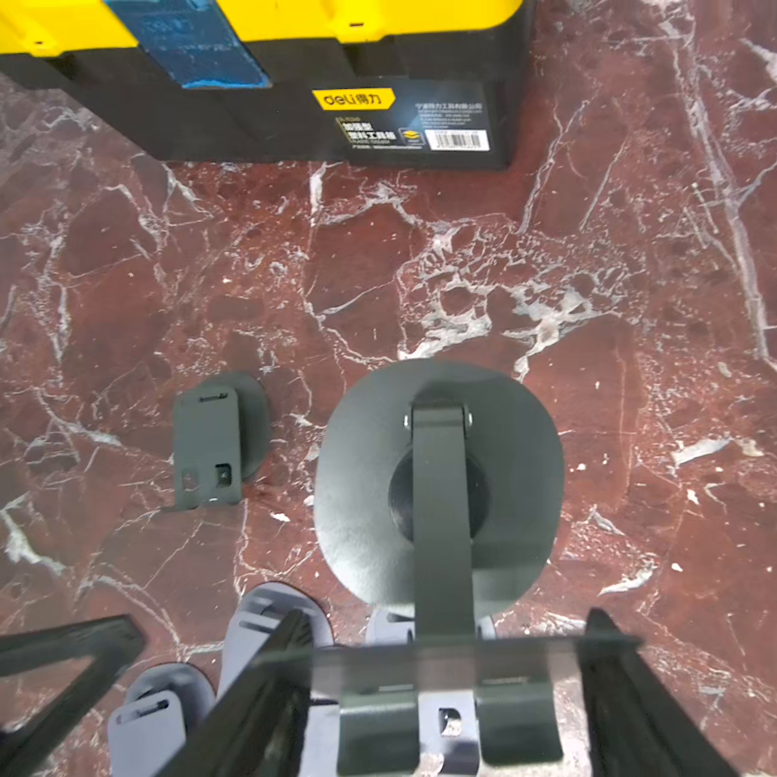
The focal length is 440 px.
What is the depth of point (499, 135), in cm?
28.5
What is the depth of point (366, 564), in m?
0.147
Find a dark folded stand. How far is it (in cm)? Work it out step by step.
Location: (212, 438)
Edge pixels: (173, 442), (268, 439)
Span in the image = √((268 - 173)² + (442 - 439)²) = 95 px
Actual span ≈ 7.0 cm
Depth = focal length · actual span / span in the image = 440 · 7.0 / 95 = 32.4 cm
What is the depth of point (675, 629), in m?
0.256
